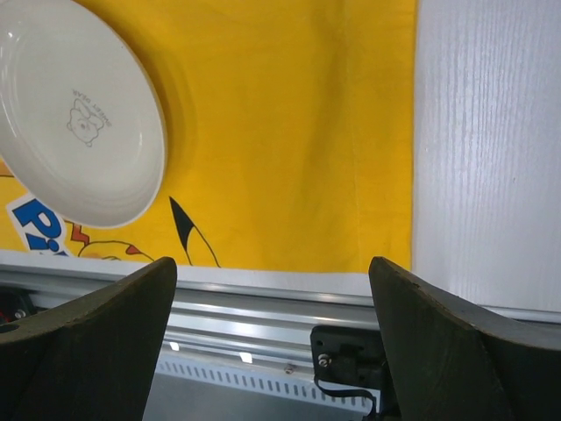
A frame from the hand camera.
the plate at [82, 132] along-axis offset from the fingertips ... 18.4 centimeters
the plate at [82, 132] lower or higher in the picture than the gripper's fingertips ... higher
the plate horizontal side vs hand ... left
